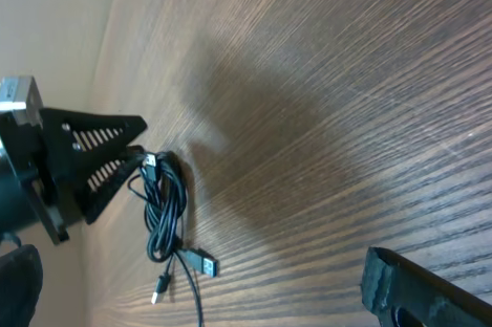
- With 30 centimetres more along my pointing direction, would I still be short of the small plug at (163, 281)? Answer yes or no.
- no
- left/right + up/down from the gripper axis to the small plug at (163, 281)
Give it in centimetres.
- It's 4.7 centimetres to the left and 20.9 centimetres down.
